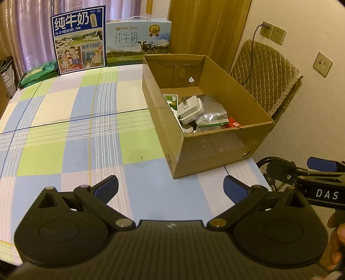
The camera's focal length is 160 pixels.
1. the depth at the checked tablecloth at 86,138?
36.1 cm
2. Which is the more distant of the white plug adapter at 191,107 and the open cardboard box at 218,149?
the white plug adapter
